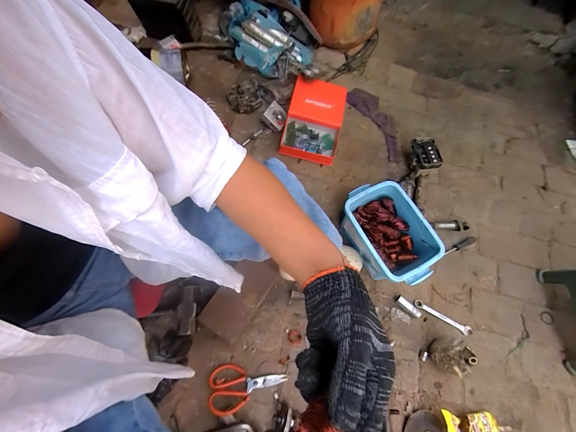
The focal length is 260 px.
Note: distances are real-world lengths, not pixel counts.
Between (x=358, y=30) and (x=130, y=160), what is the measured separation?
46.78 inches

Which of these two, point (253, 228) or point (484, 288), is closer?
point (253, 228)

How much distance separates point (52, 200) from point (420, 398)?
885 mm

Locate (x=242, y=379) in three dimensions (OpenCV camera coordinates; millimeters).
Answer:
(-121, 434, 684)

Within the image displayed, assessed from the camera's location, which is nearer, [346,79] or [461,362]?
[461,362]

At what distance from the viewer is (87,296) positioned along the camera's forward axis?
1.362 feet

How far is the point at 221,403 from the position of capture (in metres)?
0.65

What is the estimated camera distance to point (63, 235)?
0.720 ft

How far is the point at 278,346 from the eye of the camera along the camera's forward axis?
72.0 cm

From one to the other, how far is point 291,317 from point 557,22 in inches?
64.79

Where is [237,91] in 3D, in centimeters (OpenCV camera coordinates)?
(-19.8, -49.4, 101.6)

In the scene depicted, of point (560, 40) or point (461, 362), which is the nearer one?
point (461, 362)

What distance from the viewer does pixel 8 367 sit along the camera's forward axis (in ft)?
0.76

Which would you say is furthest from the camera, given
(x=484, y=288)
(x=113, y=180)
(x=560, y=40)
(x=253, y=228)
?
(x=560, y=40)

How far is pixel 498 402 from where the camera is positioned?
2.273 feet

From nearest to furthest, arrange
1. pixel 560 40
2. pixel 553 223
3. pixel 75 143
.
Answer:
pixel 75 143
pixel 553 223
pixel 560 40

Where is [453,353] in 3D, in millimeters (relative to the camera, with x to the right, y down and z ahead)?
(436, 361, 676)

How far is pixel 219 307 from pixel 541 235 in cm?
109.2

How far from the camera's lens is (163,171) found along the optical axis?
0.27 meters

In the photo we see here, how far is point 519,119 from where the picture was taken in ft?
3.47

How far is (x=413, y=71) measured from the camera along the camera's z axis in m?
1.18

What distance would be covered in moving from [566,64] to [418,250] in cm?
117.9

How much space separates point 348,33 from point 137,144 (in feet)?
3.84
